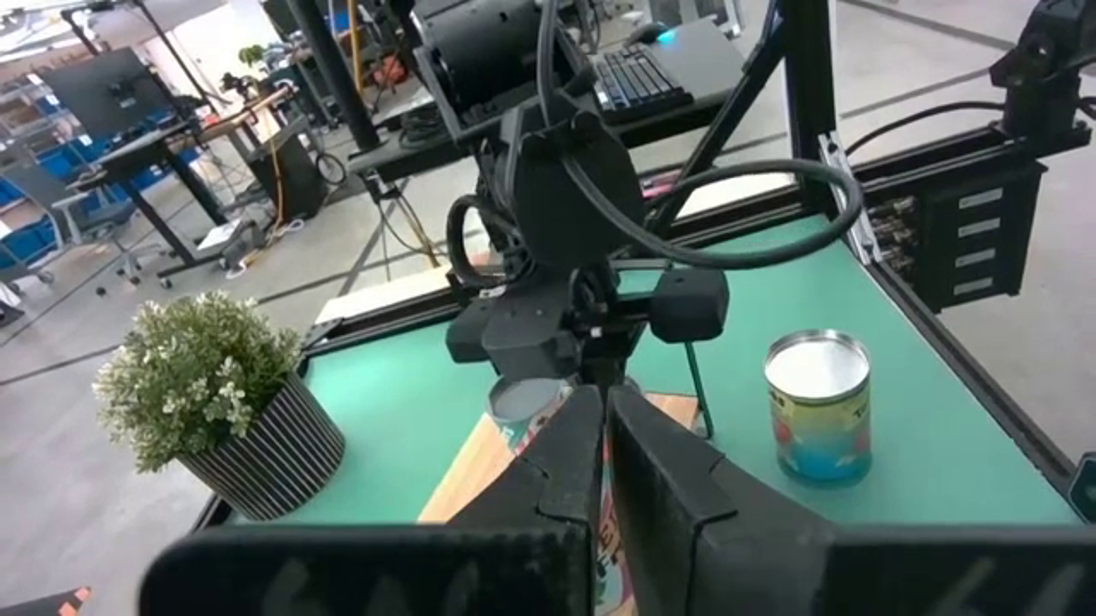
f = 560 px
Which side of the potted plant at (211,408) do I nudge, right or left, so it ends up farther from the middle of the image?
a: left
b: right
b: right
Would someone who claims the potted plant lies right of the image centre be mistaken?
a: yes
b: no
a: yes
